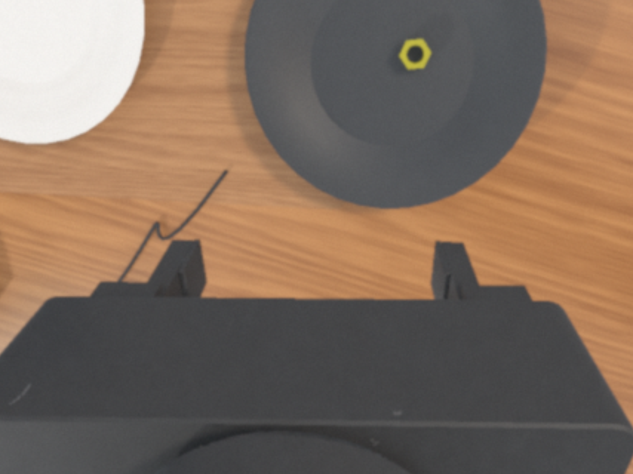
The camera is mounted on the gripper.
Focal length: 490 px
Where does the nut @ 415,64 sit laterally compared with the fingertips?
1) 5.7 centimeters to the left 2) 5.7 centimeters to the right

2) 5.7 centimeters to the right

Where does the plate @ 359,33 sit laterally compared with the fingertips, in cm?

1.7 centimeters to the right

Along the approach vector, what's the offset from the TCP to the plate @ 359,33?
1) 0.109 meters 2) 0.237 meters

2) 0.237 meters

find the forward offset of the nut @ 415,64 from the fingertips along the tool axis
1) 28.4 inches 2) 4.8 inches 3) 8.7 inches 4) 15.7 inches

3) 8.7 inches

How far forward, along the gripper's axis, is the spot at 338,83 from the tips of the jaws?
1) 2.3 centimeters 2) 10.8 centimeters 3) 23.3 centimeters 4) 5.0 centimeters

3) 23.3 centimeters

